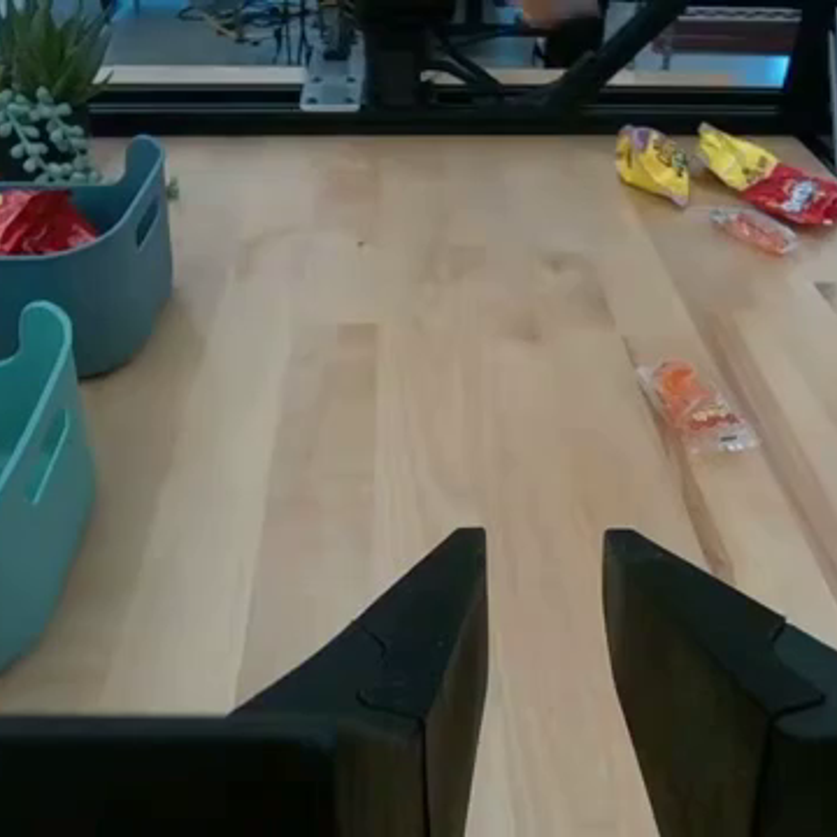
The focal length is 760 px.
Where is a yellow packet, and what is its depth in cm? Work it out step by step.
Pixel: (649, 159)
Endpoints: (616, 146), (689, 177)
Size in pixels = √((689 − 616)² + (177 − 146)²) = 79 px
Real size ≈ 6.4 cm
Distance from the camera = focal length × real size / size in pixels = 760 × 6.4 / 79 = 61.6 cm
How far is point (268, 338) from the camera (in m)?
0.423
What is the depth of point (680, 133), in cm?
67.1
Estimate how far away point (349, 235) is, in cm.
51.3
